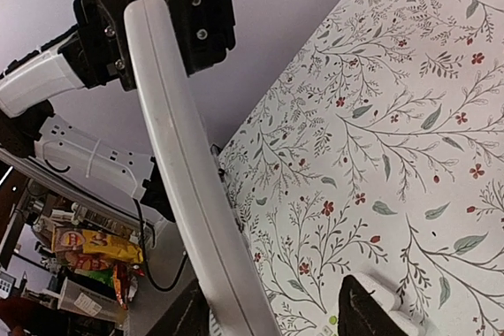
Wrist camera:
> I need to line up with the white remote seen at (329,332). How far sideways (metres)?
right by 0.057 m
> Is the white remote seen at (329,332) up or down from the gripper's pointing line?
down
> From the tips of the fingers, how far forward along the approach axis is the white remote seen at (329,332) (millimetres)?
76 mm
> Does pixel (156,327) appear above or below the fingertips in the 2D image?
below
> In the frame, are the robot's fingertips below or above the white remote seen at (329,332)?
above
